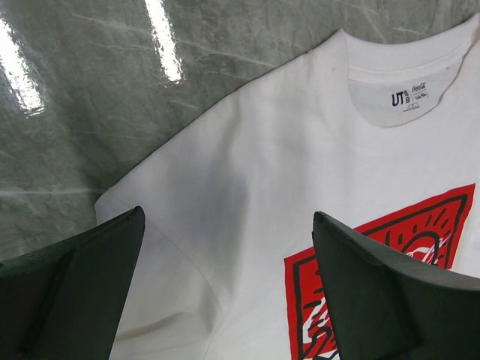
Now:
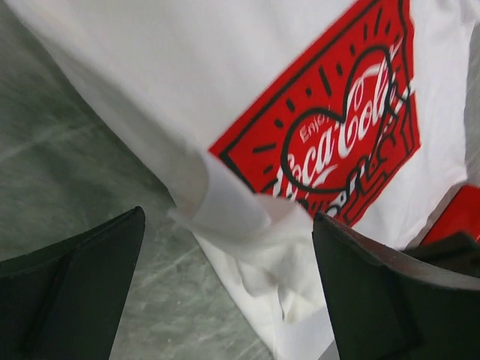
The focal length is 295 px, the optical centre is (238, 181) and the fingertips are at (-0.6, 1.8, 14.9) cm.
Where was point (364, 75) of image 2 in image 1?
[415, 251]
